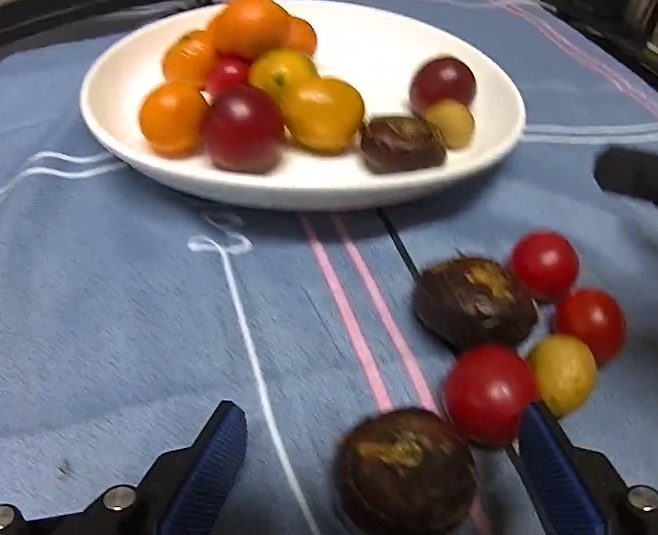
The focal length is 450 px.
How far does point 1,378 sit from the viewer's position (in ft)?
0.43

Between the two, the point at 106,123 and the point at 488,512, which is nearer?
the point at 488,512

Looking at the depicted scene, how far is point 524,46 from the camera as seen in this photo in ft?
1.29

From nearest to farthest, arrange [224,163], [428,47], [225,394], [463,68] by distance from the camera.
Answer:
[225,394] < [224,163] < [463,68] < [428,47]

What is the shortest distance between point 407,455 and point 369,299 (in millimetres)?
71

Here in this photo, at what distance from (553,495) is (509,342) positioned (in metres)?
0.07

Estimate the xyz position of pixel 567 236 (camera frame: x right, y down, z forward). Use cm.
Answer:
(12.0, -1.7, 20.5)

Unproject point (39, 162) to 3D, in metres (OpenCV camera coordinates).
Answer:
(-0.158, -0.058, 0.203)

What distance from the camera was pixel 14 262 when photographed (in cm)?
16.5

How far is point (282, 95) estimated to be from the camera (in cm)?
20.9

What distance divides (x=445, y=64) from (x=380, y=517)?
8.90 inches

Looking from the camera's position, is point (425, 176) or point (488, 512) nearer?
point (488, 512)

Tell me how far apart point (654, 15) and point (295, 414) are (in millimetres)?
1666

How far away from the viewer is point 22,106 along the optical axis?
26.0 cm

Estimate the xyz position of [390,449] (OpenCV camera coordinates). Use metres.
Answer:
(0.016, 0.048, 0.111)

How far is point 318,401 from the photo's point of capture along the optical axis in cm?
14.1

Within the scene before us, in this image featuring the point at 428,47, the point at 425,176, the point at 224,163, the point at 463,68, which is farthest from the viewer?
the point at 428,47

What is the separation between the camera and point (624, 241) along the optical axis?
0.680 feet

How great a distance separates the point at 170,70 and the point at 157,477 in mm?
235

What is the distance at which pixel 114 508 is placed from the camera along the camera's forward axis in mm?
69

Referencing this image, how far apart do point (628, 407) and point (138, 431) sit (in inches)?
7.07

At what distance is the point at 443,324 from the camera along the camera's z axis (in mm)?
147

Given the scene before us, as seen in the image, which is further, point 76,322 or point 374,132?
point 374,132
